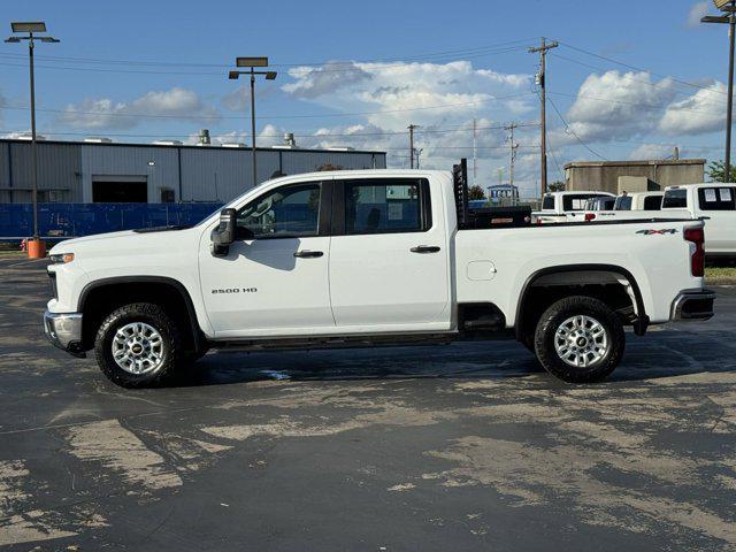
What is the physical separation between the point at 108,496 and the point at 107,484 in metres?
0.23

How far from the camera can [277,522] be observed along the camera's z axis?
465 cm

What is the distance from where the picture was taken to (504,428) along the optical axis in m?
6.63

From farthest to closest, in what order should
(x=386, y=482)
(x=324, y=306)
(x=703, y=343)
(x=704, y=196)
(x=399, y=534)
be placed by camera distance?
(x=704, y=196) > (x=703, y=343) > (x=324, y=306) > (x=386, y=482) > (x=399, y=534)

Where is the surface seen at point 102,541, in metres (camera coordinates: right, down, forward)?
(-1.36, 1.36, 4.42)

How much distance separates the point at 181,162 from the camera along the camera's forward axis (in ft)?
226

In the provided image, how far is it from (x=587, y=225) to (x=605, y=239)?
0.22 meters

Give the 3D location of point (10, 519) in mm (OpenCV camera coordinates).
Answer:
(-1963, 1337, 4738)

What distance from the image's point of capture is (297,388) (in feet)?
27.1

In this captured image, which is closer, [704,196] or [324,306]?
[324,306]

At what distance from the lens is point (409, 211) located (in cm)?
820

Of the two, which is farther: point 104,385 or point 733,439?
point 104,385

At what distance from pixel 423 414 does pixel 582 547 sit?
2.92 m

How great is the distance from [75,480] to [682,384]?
18.4 feet

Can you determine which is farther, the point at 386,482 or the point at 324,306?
the point at 324,306

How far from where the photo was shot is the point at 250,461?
5809mm

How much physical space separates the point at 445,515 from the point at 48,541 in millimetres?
2087

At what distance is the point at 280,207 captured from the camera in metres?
8.18

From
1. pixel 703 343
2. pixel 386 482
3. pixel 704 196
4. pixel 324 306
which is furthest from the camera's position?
pixel 704 196

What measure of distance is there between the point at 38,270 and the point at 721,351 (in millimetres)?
22057

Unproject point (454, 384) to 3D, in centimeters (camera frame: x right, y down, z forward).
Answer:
(84, 105, 831)

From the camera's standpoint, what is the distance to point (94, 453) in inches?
238

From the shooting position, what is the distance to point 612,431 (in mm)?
6492
